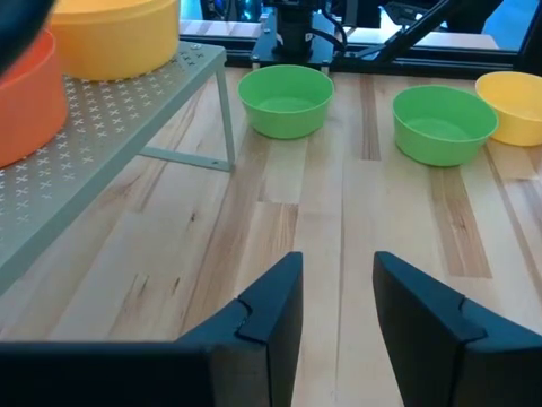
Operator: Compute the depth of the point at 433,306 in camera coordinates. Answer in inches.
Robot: ~2.7 in
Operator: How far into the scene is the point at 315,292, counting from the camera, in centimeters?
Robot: ~30.2 cm
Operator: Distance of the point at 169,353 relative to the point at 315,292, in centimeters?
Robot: ~27.6 cm
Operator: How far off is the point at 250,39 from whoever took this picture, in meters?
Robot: ~0.623 m
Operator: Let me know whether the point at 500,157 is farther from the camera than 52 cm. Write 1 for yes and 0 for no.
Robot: 0
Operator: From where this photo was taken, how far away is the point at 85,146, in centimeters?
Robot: ~23.1 cm
